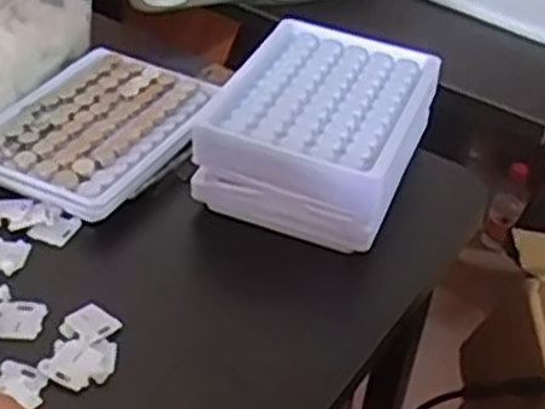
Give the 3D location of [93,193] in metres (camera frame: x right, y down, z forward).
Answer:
(-0.090, -0.005, 0.424)

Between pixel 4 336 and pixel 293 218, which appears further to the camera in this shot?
pixel 293 218

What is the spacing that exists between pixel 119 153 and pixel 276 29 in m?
0.12

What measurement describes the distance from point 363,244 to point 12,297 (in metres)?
0.17

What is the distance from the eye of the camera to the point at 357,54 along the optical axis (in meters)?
0.48

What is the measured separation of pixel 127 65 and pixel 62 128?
7.3 cm

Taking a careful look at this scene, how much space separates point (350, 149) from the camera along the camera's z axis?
40.8 centimetres

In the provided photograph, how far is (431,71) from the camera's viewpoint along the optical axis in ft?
1.57

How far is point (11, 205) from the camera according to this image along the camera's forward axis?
427 millimetres

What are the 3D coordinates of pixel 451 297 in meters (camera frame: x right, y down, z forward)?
(0.310, 0.161, 1.436)

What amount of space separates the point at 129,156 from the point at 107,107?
0.04 meters

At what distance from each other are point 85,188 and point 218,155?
72 mm

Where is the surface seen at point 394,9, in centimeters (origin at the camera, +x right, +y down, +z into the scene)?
(9.7, -15.5, 65.9)

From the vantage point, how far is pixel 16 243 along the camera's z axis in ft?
1.35

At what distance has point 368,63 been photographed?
0.47 meters

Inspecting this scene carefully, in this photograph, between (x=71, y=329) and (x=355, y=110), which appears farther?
(x=355, y=110)

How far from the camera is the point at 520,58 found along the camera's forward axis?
626 millimetres

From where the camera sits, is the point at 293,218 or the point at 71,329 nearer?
the point at 71,329

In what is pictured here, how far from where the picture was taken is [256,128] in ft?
1.36

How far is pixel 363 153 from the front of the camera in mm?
405

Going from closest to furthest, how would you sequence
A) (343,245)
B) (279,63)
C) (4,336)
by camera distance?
(4,336) < (343,245) < (279,63)

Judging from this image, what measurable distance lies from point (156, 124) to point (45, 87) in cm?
7.5

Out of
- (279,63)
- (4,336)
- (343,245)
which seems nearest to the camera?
(4,336)
